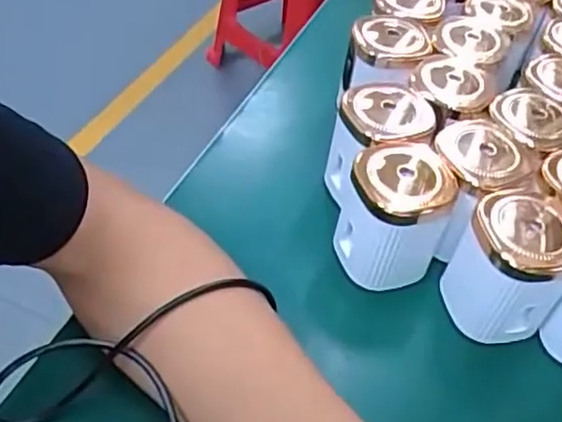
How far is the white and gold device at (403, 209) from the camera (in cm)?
37.6
